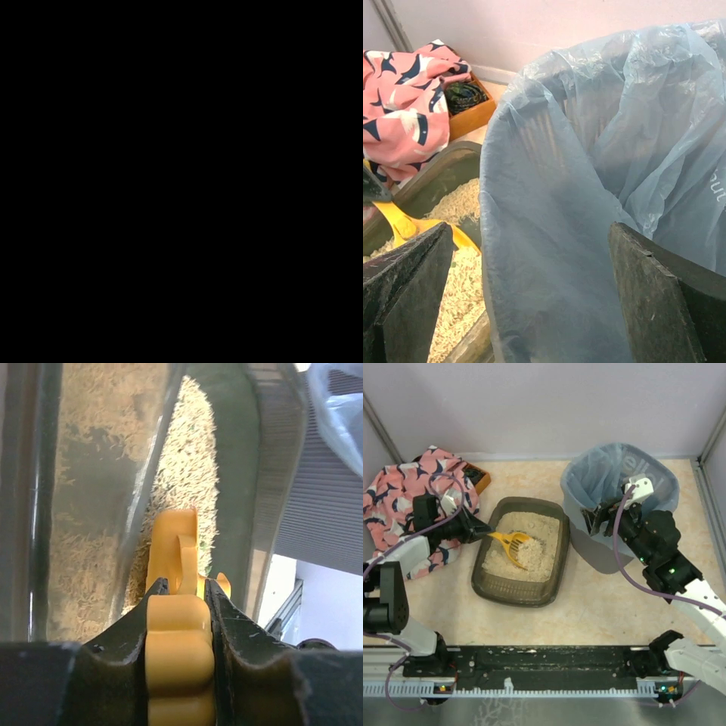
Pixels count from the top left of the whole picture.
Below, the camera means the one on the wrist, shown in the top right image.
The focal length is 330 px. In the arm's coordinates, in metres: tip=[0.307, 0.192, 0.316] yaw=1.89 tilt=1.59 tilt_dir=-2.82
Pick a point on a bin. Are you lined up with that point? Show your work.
Bin: at (674, 113)
Spot straight below the gripper: (541, 261)
Error right in the picture ≈ 0.095 m
Error up in the picture ≈ 0.106 m
Picture right, in the arm's axes = (cos(yaw), sin(yaw)) = (cos(1.89), sin(1.89)) = (-0.314, 0.949)
Picture up, in the arm's axes = (-sin(yaw), cos(yaw)) = (-0.949, -0.314)
Move = error right × picture right + error up × picture up = 0.095 × (-0.314, 0.949) + 0.106 × (-0.949, -0.314) = (-0.130, 0.057) m
Target = tip + move = (0.307, 0.192) + (-0.130, 0.057) = (0.177, 0.249) m
Distance to move = √((-0.130)² + 0.057²) = 0.142 m
Lined up (within 0.02 m)? 0.142 ≥ 0.02, so no
